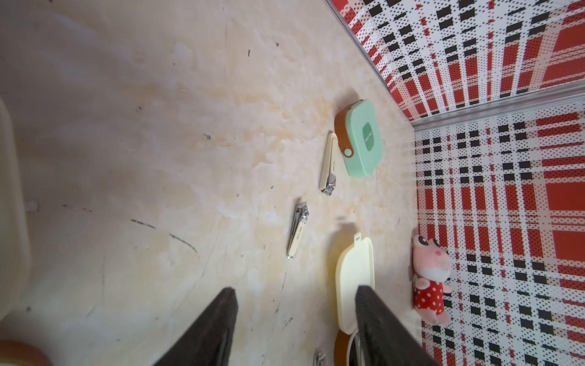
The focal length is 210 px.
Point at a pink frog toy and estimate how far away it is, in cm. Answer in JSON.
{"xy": [431, 263], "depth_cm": 53.9}
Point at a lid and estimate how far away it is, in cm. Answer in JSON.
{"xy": [354, 272], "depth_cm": 32.6}
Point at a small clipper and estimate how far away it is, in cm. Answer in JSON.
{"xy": [301, 212], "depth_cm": 23.1}
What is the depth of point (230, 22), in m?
0.188
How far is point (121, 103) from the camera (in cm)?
12.5
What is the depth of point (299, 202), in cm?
24.3
